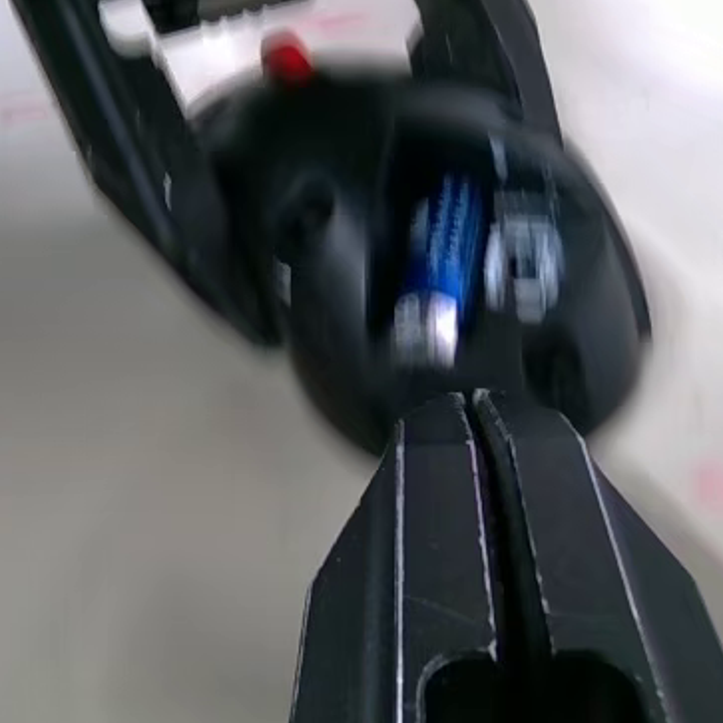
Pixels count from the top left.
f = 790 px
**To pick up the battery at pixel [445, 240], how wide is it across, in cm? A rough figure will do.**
Somewhere near 1 centimeter.

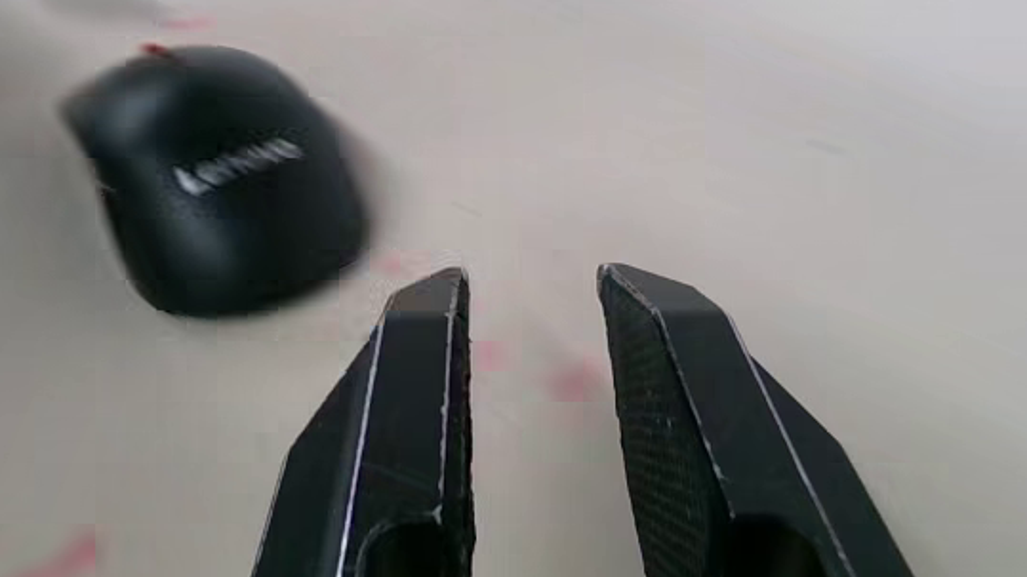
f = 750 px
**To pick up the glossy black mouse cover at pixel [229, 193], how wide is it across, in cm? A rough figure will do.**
Somewhere near 6 centimeters.

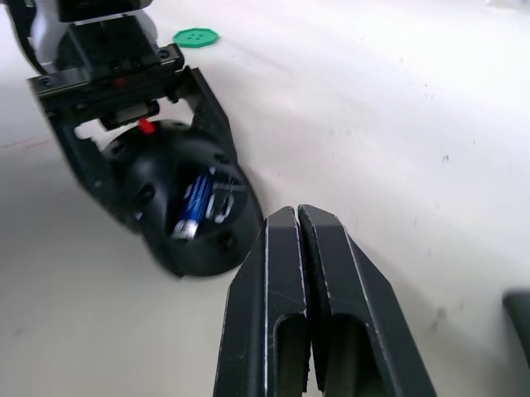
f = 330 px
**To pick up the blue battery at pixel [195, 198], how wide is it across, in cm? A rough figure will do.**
Somewhere near 1 centimeter.

